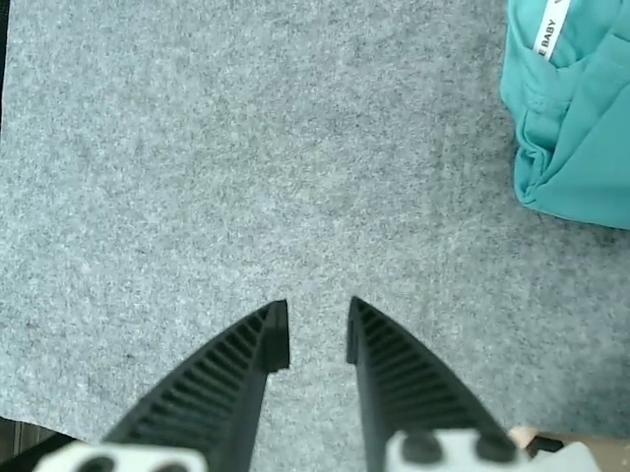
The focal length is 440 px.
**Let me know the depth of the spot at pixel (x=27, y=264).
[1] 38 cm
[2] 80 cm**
1

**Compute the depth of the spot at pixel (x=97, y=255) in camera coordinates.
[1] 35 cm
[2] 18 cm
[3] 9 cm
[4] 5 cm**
1

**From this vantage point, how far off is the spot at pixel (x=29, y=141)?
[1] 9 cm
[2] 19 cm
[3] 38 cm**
3

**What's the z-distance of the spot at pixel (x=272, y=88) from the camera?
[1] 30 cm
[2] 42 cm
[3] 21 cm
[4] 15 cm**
1

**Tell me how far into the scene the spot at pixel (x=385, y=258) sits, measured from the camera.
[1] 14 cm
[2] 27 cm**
2

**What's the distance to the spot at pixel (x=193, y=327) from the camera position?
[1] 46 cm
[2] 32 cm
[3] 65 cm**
2

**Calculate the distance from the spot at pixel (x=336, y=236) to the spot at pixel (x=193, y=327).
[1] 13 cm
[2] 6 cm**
1

